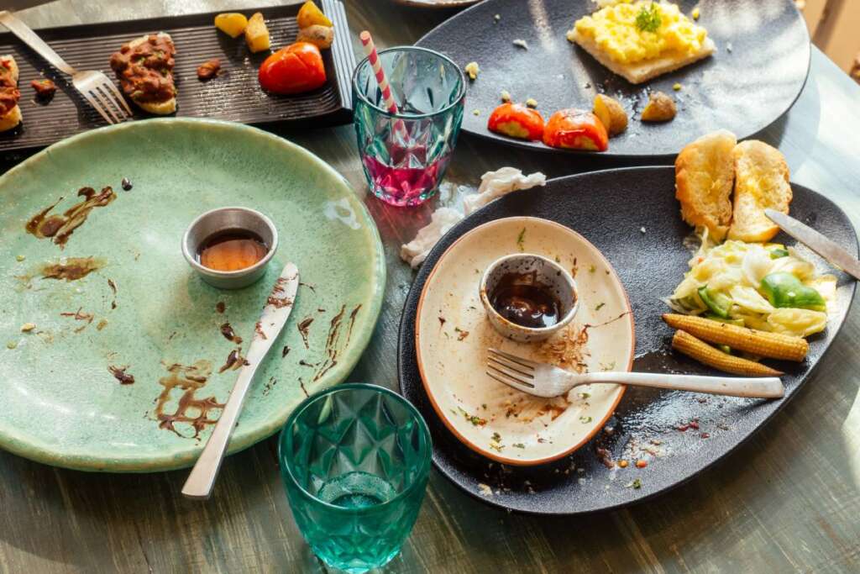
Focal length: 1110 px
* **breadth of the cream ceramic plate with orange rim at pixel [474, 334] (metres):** 0.135
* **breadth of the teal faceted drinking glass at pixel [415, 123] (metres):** 0.074
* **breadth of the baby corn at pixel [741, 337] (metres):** 0.013
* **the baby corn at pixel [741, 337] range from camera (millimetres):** 687
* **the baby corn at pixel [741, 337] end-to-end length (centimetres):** 9.1
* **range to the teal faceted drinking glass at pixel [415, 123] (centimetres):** 74.9
